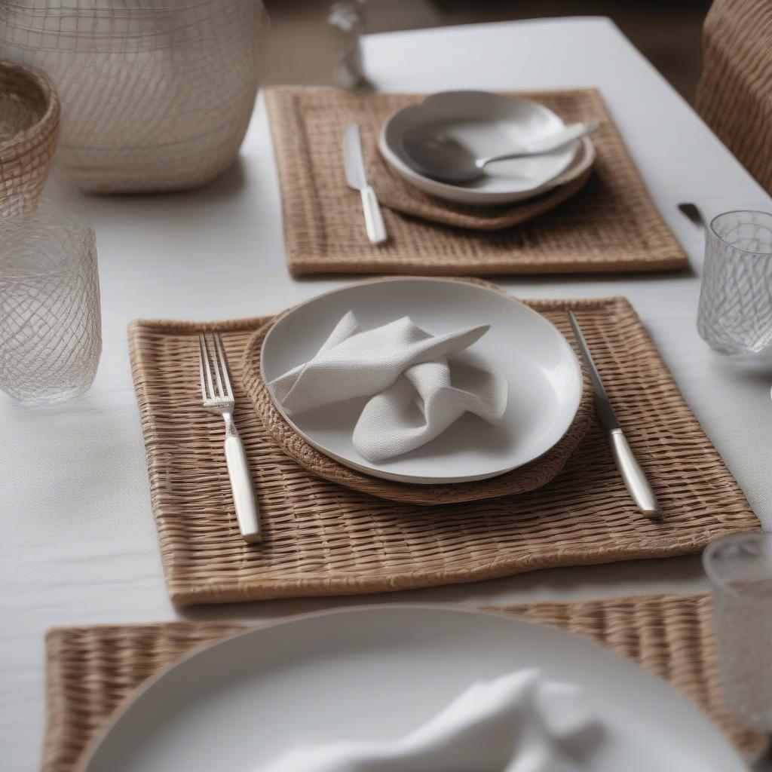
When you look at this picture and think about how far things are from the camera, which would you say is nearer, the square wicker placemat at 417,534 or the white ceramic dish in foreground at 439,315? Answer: square wicker placemat
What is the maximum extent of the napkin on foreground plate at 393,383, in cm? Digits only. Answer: 17.0
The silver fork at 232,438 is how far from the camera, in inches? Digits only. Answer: 42.4
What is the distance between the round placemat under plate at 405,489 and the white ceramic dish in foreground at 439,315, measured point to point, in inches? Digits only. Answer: 9.3
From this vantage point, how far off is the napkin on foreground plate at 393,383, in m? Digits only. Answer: 1.067
